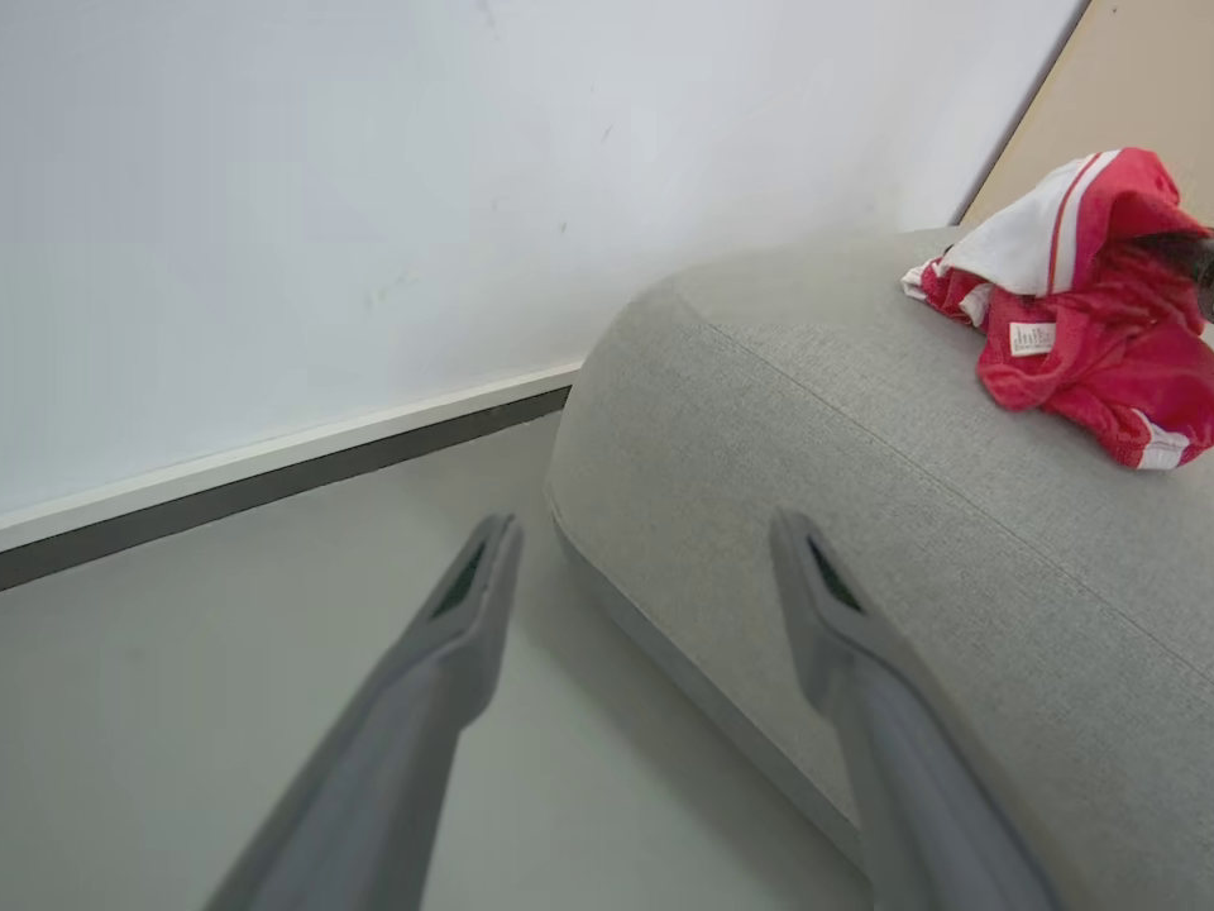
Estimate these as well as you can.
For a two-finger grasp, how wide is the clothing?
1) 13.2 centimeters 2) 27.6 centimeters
1
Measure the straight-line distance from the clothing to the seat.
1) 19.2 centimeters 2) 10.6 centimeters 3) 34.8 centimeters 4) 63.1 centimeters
1
